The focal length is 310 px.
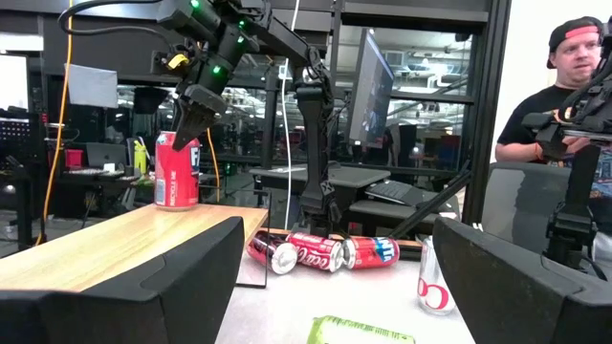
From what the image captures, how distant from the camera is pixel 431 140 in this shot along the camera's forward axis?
346.4 cm

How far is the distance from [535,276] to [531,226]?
50.90 inches

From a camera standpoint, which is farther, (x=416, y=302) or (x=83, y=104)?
(x=83, y=104)

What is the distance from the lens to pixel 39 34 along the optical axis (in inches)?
123.92

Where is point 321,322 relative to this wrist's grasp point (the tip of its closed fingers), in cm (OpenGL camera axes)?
(0.5, -15.4, -25.2)

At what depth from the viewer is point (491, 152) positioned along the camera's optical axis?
739mm

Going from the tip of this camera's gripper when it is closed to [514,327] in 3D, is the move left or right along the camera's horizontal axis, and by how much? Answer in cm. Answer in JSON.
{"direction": "right", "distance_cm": 3.7}

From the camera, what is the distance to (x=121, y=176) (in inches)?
86.90

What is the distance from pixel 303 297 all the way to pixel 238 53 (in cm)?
42.3

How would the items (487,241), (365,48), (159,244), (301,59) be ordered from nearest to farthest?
(487,241) → (159,244) → (301,59) → (365,48)

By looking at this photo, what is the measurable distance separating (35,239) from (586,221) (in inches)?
133.01

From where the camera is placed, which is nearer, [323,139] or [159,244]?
[159,244]

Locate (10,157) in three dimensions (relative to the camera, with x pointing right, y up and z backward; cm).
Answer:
(-194.2, 11.8, -200.1)

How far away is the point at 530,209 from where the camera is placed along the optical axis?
113.3cm

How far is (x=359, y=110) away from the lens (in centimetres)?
107.5

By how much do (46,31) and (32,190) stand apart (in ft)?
6.401

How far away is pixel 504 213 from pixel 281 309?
1.061 m

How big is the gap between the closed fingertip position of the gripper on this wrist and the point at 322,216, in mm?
662

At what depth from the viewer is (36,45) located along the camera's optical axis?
3.160m

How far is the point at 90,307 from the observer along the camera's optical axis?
0.136 feet

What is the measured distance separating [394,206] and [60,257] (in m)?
0.996

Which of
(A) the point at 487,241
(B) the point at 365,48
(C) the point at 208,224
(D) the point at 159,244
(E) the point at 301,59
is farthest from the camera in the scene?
(B) the point at 365,48

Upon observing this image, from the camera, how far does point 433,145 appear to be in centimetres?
347.4

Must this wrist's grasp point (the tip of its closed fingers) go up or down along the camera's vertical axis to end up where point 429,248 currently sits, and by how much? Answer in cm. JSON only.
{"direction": "down", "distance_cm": 10.6}

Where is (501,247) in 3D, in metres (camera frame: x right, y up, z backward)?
(0.050, -0.019, -0.079)

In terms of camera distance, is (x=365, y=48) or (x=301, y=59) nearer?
(x=301, y=59)

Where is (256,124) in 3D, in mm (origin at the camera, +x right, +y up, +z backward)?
(-583, 569, -3486)
